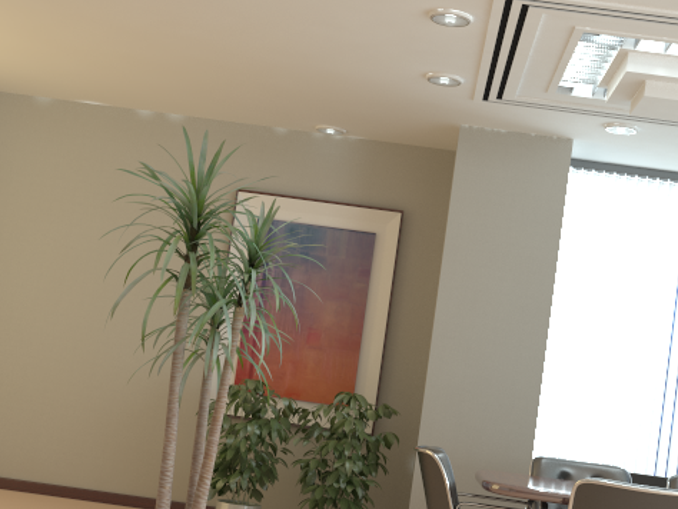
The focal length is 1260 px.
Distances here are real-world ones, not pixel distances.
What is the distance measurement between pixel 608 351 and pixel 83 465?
408 centimetres

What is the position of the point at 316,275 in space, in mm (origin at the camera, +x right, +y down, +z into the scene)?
(-167, 162, 9669)

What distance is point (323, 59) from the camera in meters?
7.63

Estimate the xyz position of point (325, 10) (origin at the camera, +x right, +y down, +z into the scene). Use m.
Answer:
(-0.07, -1.26, 6.65)

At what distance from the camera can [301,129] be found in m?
9.79

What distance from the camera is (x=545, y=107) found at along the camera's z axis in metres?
7.95

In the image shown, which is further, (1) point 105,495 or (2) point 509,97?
(1) point 105,495

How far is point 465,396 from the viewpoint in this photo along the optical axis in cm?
861

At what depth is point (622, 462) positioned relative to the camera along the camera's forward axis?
9.29 meters

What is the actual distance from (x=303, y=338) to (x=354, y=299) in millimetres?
483

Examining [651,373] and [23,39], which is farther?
[651,373]

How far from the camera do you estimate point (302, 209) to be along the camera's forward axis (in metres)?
9.74

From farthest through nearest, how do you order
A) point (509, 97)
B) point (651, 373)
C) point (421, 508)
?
point (651, 373), point (421, 508), point (509, 97)

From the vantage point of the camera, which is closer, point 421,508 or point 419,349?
point 421,508

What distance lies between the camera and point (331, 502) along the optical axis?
8.60 metres

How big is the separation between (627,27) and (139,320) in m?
4.89

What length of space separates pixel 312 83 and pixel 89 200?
2482 mm

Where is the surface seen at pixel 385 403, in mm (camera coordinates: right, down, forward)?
(336, 1077, 9024)

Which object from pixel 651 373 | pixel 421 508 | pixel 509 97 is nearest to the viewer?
pixel 509 97

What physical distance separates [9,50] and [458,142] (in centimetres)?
309

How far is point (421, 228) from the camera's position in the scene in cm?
970

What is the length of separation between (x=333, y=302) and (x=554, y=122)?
2308 mm

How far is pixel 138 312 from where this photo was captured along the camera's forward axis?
32.0 ft
